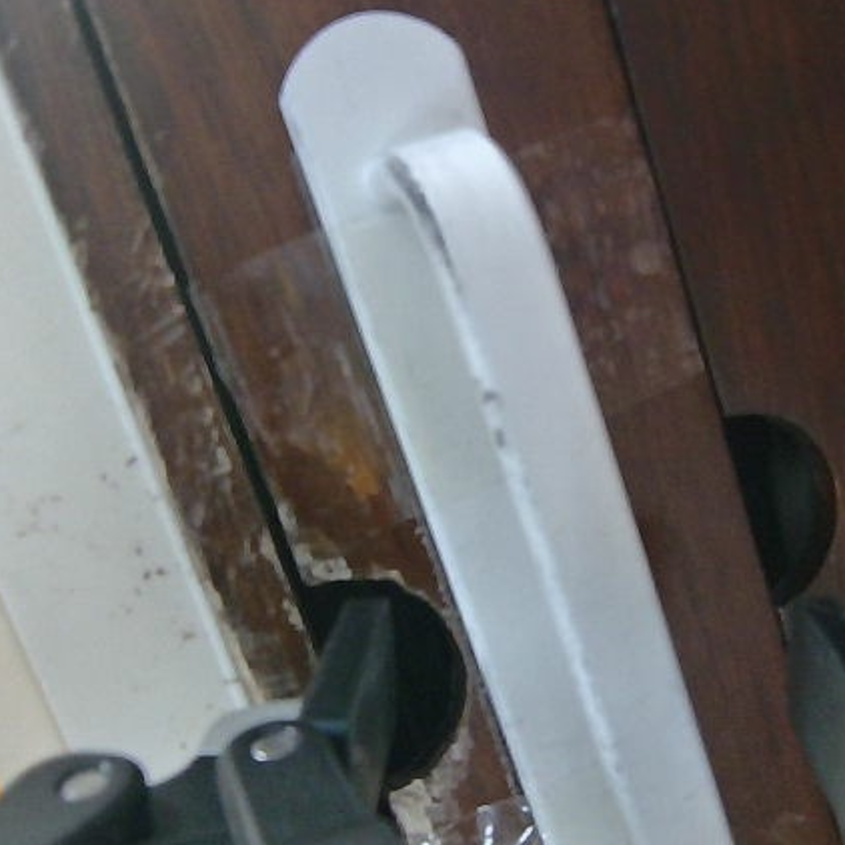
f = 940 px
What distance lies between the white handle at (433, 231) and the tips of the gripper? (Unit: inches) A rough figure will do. The gap is 3 in.
